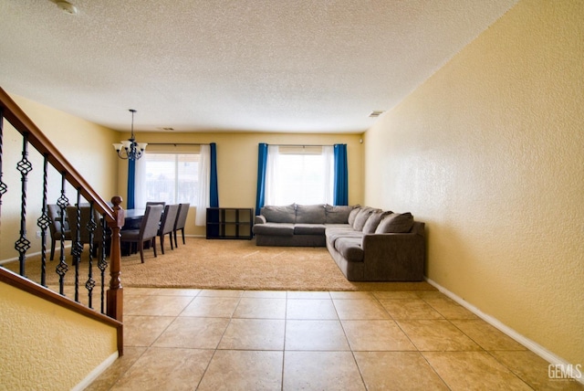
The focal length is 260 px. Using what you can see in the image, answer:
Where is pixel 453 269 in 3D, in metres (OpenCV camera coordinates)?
(1.68, 0.77, 2.73)

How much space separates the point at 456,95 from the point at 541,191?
4.38 ft

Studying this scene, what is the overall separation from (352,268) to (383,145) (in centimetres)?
260

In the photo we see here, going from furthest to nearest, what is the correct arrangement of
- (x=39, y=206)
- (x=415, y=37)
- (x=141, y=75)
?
(x=39, y=206) > (x=141, y=75) > (x=415, y=37)

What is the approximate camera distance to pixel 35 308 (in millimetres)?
1202

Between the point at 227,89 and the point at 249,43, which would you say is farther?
the point at 227,89

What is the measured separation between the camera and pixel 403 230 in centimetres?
331

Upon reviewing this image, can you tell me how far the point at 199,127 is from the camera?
580 cm

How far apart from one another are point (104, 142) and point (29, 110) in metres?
1.75

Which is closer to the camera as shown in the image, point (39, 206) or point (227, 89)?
point (227, 89)

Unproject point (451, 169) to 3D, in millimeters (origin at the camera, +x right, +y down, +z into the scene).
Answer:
(1678, -274, 2785)

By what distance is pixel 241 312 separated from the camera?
2.39 metres

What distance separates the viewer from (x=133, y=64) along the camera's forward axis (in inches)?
116

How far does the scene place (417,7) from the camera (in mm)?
2023

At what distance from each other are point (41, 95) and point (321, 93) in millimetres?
4161

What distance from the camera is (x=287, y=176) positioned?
640 centimetres

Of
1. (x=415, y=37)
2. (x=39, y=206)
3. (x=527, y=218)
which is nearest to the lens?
(x=527, y=218)

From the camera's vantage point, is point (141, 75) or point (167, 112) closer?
point (141, 75)

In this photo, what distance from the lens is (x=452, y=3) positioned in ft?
6.48

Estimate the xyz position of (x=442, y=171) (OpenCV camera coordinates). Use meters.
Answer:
(1.68, -0.27, 2.96)

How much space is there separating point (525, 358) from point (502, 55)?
2.24m

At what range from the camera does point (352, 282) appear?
10.5 feet

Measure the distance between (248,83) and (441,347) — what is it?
340 centimetres
